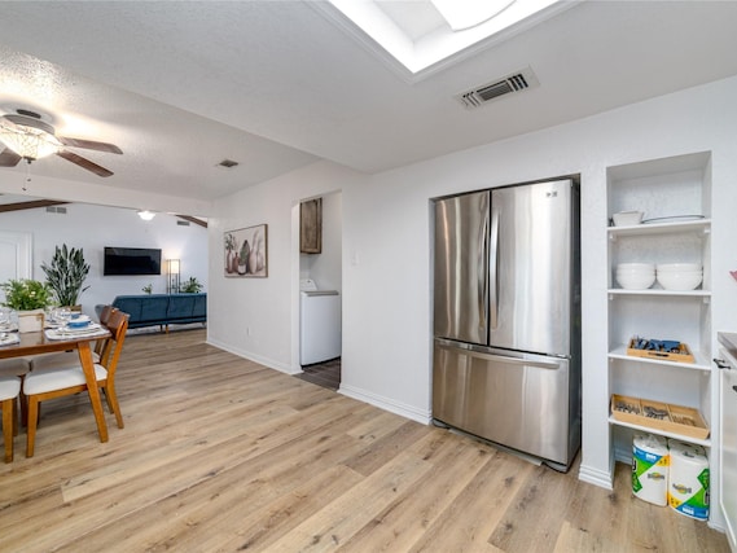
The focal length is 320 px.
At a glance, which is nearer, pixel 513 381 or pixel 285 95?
pixel 285 95

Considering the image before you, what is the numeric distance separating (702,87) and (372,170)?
6.80 ft

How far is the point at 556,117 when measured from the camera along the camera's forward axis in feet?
6.65

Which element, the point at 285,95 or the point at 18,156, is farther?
the point at 18,156

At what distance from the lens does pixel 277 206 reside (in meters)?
4.11

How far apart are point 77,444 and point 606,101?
13.1ft

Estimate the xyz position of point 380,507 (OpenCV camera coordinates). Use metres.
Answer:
(0.06, 1.21, 1.71)

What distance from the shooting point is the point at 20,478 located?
1786 mm

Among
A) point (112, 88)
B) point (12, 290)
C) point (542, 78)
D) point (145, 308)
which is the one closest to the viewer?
point (542, 78)

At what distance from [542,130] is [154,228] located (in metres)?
8.85

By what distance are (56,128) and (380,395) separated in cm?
363

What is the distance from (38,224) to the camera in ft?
21.4

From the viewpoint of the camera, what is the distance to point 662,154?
1.82 m

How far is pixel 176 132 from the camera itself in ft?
8.91

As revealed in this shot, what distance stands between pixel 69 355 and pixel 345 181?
3004mm

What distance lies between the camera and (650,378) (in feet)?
7.03

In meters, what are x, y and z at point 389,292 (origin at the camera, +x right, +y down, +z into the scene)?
(0.18, 0.14, 2.98)

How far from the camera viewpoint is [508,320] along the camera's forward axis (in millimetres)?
2237

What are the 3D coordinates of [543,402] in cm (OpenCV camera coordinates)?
(110, 79, 211)

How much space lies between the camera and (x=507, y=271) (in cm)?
224

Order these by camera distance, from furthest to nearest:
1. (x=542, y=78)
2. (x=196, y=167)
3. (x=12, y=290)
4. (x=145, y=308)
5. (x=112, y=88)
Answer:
(x=145, y=308) > (x=196, y=167) > (x=12, y=290) > (x=112, y=88) > (x=542, y=78)

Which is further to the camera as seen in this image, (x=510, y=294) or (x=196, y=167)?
(x=196, y=167)

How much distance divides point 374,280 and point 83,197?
4163 mm
